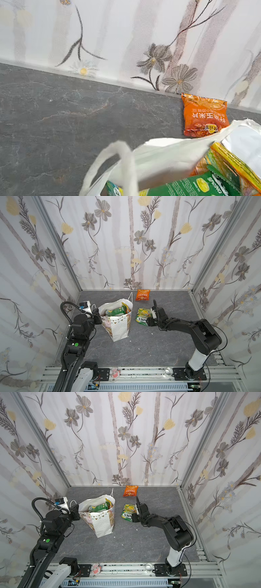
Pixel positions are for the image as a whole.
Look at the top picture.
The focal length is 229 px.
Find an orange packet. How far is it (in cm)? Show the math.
Pixel: (203, 119)
Edge pixels: (183, 116), (226, 113)
Size in the image = √((226 − 183)² + (116 − 113)²) = 43 px
Physical size ≈ 11.8 cm
Depth = focal length × physical size / size in the image = 229 × 11.8 / 43 = 62.8 cm
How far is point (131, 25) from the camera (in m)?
0.582
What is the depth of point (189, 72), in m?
0.676
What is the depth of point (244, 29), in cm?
61.1
